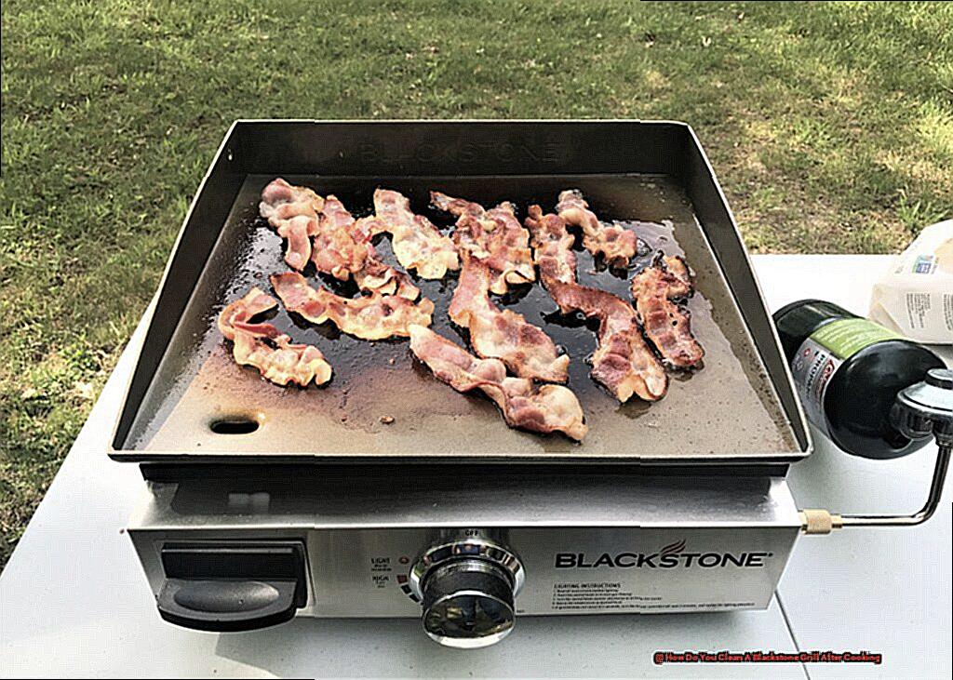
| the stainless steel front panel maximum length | 0.41 m |
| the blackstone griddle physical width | 0.45 m |
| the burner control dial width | 0.07 m |
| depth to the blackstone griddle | 0.91 m |
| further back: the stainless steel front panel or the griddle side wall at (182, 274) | the griddle side wall |
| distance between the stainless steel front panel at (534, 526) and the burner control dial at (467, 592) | 0.06 m |
